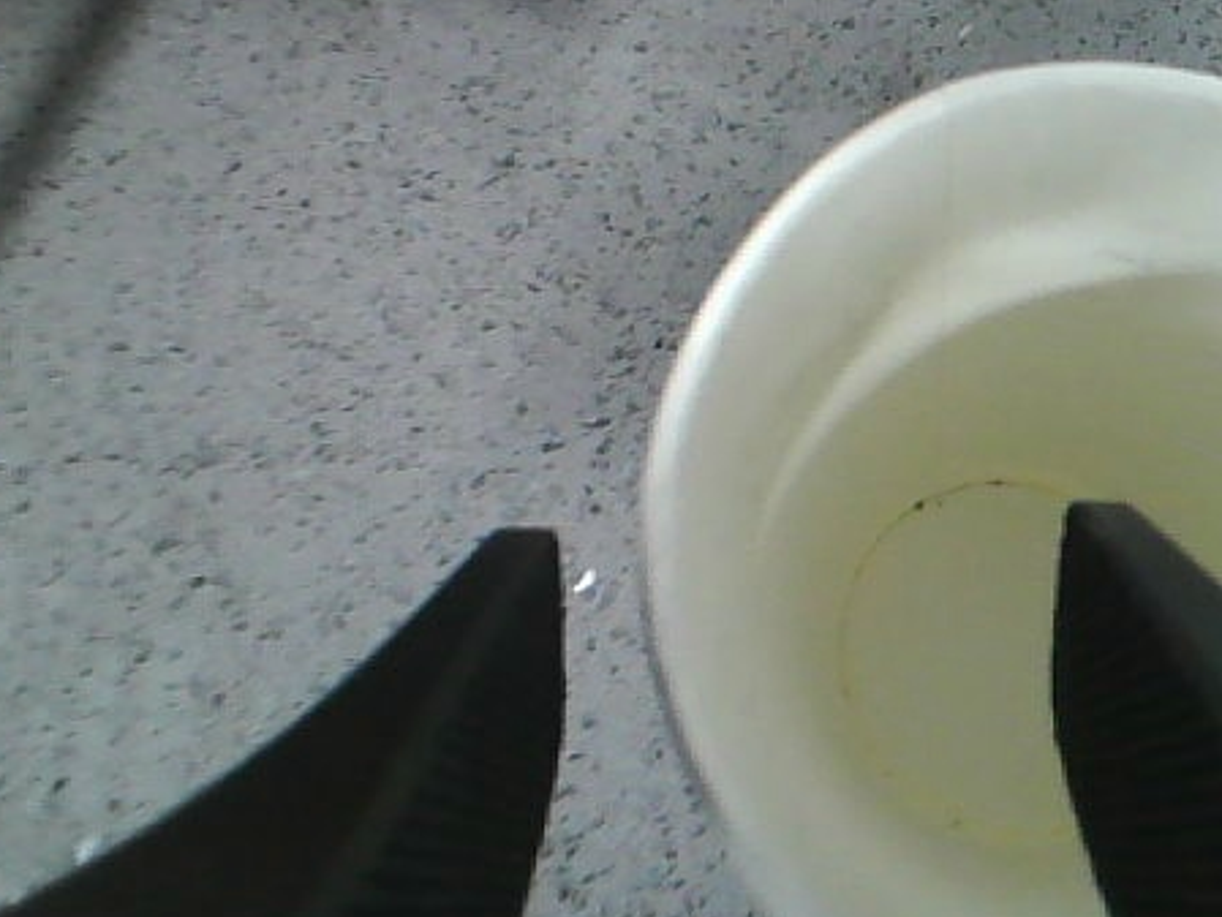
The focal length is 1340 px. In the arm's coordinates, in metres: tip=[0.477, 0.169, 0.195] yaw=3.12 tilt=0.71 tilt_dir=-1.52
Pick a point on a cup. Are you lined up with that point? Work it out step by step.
Cup: pixel (1160, 488)
Spot straight below the gripper: (817, 640)
Error right in the image ≈ 0.050 m
Error up in the image ≈ 0.021 m
Image right, in the arm's axes = (cos(yaw), sin(yaw)) = (cos(3.12), sin(3.12)) = (-1.000, 0.022)
Image up, in the arm's axes = (-sin(yaw), cos(yaw)) = (-0.022, -1.000)
Move = error right × image right + error up × image up = 0.050 × (-1.000, 0.022) + 0.021 × (-0.022, -1.000) = (-0.050, -0.020) m
New position = tip + move = (0.477, 0.169) + (-0.050, -0.020) = (0.427, 0.149) m
Length of the move = √((-0.050)² + (-0.020)²) = 0.054 m
Lined up (within 0.02 m)? 0.054 ≥ 0.02, so no
